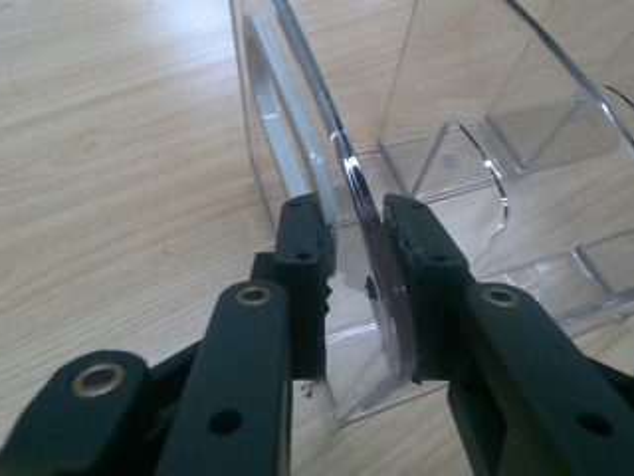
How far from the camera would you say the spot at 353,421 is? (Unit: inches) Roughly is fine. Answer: Approx. 8 inches
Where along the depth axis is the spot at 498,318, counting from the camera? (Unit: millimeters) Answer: Approx. 69 millimeters
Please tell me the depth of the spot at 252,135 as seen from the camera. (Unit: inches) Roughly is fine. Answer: Approx. 10 inches
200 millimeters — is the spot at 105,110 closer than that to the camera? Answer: No
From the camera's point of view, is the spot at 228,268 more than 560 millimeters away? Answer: No
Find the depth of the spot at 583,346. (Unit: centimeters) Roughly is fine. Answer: Approx. 21 centimeters
